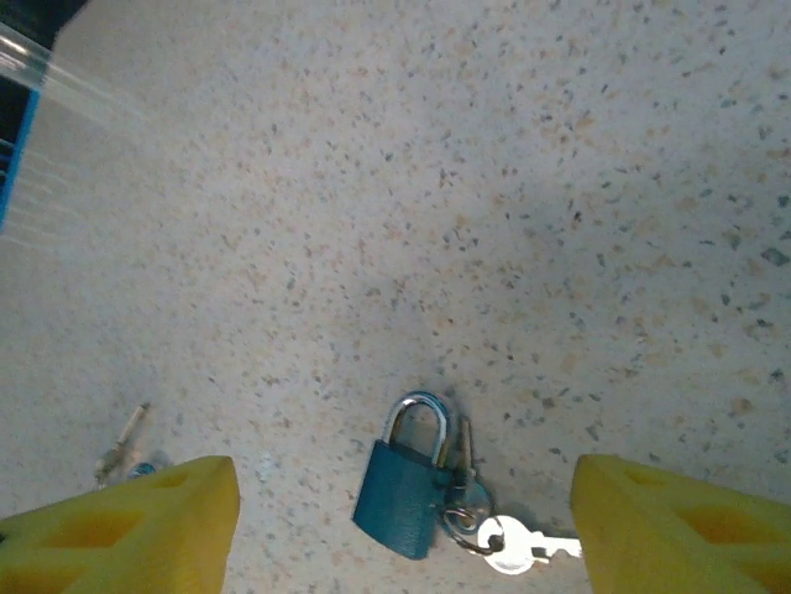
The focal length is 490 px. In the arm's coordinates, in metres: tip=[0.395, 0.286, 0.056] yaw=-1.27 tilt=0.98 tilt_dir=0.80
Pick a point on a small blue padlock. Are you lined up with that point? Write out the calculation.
Small blue padlock: at (406, 494)
Going straight down, the gripper lands at: (499, 481)
Error right in the picture ≈ -0.023 m
Error up in the picture ≈ -0.002 m
Picture right, in the arm's axes = (cos(yaw), sin(yaw)) = (cos(-1.27), sin(-1.27)) = (0.296, -0.955)
Picture up, in the arm's axes = (-sin(yaw), cos(yaw)) = (0.955, 0.296)
Move = error right × picture right + error up × picture up = -0.023 × (0.296, -0.955) + (-0.002) × (0.955, 0.296) = (-0.009, 0.021) m
Target = tip + move = (0.395, 0.286) + (-0.009, 0.021) = (0.386, 0.307) m
Length of the move = √((-0.009)² + 0.021²) = 0.023 m
Lined up (within 0.02 m)? 0.023 ≥ 0.02, so no
